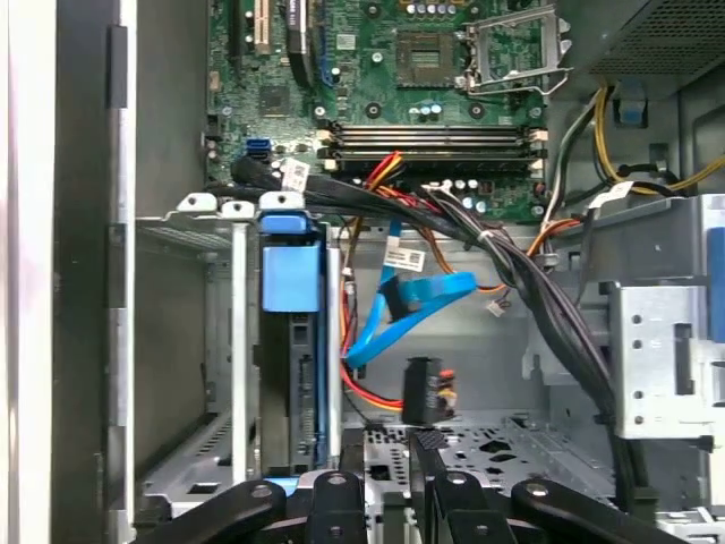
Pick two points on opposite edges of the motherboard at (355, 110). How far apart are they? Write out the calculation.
True size: about 24.2 cm
Endpoints: (207, 110), (544, 110)
Size in the image = 544 - 207 = 337 px
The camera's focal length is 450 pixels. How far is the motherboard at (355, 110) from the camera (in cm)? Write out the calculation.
Distance from the camera = focal length * true size / size in the image = 450 * 24.2 / 337 = 32.3 cm
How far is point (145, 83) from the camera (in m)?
0.214
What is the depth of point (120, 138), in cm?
16.9
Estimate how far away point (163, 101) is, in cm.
23.9
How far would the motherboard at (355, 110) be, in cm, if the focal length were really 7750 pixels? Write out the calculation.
Distance from the camera = focal length * true size / size in the image = 7750 * 24.2 / 337 = 556.5 cm
